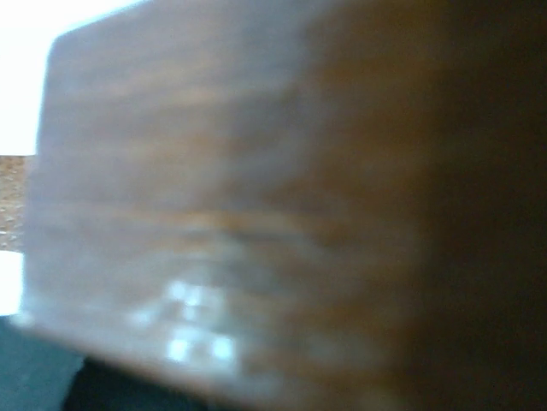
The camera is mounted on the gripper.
Q1. Tell me which of the spot at (24, 108) and the spot at (520, 83) is more distant from the lens.
A1. spot at (24, 108)

Q2. Quick check: how far is the spot at (491, 108) from the spot at (262, 273) (centimetres)?
A2. 0.8

Q3. Is the spot at (262, 273) further back in the scene than the spot at (71, 369)? (yes/no)
A3. no

Q4. 4 cm — is the spot at (118, 356) closer than that to the camera? (yes/no)
A4. yes

Q5. Estimate the distance from the camera to the spot at (205, 66). I need it in centimetres.
A5. 1.4

